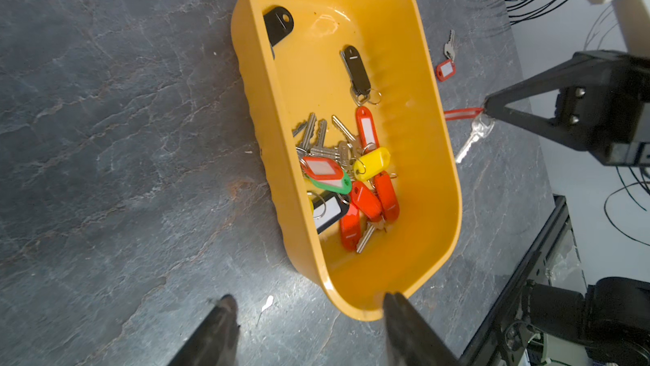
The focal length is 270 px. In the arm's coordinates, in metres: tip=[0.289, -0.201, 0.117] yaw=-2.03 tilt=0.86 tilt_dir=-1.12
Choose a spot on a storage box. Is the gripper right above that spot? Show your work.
Storage box: pixel (396, 31)
Going straight down, the gripper lands at: (217, 255)
Error right in the image ~ 0.140 m
Error up in the image ~ 0.179 m
Image right, in the arm's axes = (cos(yaw), sin(yaw)) = (cos(-2.03), sin(-2.03)) = (-0.443, -0.896)
Image up, in the arm's axes = (-sin(yaw), cos(yaw)) = (0.896, -0.443)
Move = error right * image right + error up * image up = 0.140 * (-0.443, -0.896) + 0.179 * (0.896, -0.443) = (0.098, -0.205) m
Goal = tip + move = (0.289, -0.201) + (0.098, -0.205) = (0.387, -0.406) m
Length of the move = sqrt(0.098**2 + (-0.205)**2) = 0.227 m
Lined up (within 0.02 m)? 0.227 >= 0.02, so no
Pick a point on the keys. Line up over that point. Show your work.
Keys: pixel (320, 144)
Going straight down, the gripper lands at: (217, 255)
Error right in the image ~ 0.082 m
Error up in the image ~ 0.077 m
Image right, in the arm's axes = (cos(yaw), sin(yaw)) = (cos(-2.03), sin(-2.03)) = (-0.443, -0.896)
Image up, in the arm's axes = (-sin(yaw), cos(yaw)) = (0.896, -0.443)
Move = error right * image right + error up * image up = 0.082 * (-0.443, -0.896) + 0.077 * (0.896, -0.443) = (0.033, -0.108) m
Goal = tip + move = (0.289, -0.201) + (0.033, -0.108) = (0.322, -0.309) m
Length of the move = sqrt(0.033**2 + (-0.108)**2) = 0.113 m
Already lined up (within 0.02 m)? 0.113 >= 0.02, so no
